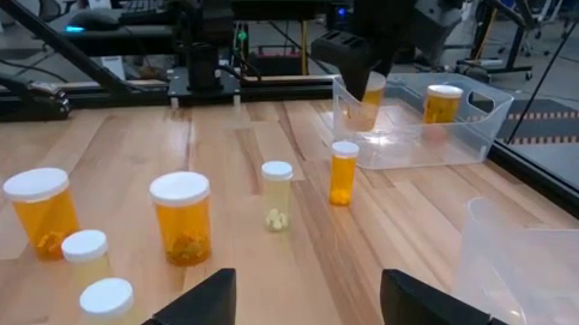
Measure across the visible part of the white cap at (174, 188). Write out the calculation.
Real size ≈ 4.5 cm
Endpoints: (150, 188), (209, 188)
Apparent size = 209 - 150 = 59 px
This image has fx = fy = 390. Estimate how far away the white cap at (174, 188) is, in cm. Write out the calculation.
Depth = focal length * real size / apparent size = 390 * 4.5 / 59 = 29.7 cm
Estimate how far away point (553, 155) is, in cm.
267.9
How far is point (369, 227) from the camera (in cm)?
38.0
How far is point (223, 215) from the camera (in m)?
0.393
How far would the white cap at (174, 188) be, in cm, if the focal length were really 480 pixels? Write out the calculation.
Depth = focal length * real size / apparent size = 480 * 4.5 / 59 = 36.6 cm
